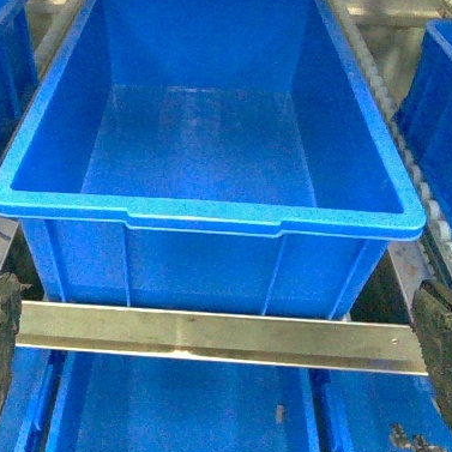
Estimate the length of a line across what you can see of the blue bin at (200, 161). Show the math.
Actual span ~ 35.1 cm
Opposite edges: (15, 140), (399, 160)
Apparent span = sqrt((399 - 15)**2 + (160 - 140)**2) = 385 px
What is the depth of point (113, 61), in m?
0.82
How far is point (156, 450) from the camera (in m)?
0.77
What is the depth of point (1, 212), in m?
0.39
